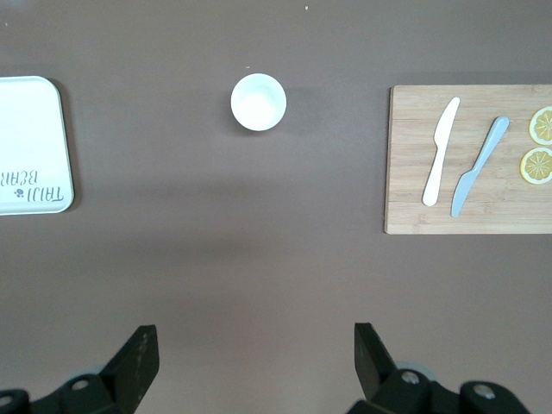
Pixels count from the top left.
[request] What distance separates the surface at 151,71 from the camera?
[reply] around 53.1 centimeters
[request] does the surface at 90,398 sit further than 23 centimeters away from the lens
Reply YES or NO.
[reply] NO
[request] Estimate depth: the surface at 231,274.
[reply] around 58.3 centimeters
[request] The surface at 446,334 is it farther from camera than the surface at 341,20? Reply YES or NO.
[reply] YES
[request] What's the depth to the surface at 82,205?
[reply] around 56.7 centimeters
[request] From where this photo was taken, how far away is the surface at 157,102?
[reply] around 53.9 centimeters
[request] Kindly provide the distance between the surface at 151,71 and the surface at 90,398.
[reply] around 53.6 centimeters
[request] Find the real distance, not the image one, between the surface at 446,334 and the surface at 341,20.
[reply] around 56.4 centimeters
